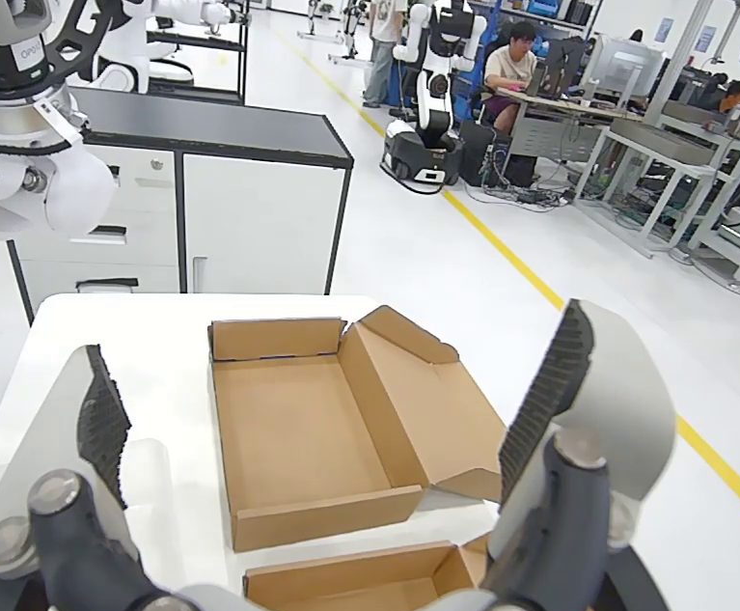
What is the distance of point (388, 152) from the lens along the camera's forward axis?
3667mm

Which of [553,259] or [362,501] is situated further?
[553,259]

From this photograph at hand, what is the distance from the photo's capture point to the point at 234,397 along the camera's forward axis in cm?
64.4

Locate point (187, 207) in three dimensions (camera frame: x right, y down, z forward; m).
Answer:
(-0.407, -0.212, 0.999)

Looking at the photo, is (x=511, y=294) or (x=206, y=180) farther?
(x=511, y=294)

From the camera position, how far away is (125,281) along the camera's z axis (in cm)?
108.2

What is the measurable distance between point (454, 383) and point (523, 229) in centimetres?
277.8

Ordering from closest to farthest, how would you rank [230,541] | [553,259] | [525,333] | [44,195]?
[44,195] < [230,541] < [525,333] < [553,259]

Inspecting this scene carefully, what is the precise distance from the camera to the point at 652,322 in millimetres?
2649

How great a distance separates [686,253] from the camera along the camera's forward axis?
363.7 centimetres

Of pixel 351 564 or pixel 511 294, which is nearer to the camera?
pixel 351 564

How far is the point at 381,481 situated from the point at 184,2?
2.462m

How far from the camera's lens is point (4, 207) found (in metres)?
0.356

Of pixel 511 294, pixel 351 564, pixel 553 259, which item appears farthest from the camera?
pixel 553 259

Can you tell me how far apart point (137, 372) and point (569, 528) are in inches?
27.29

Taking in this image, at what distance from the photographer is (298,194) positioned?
103.9 centimetres

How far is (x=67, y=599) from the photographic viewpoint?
0.193ft

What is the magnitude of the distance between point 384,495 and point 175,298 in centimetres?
52.0

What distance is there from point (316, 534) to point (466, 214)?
121.15 inches

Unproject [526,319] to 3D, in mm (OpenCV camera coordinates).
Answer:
(759, 73, 2369)

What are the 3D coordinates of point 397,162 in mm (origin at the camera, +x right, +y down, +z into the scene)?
(174, -1096, 3643)

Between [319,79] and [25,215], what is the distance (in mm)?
5308

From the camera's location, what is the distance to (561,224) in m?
3.637
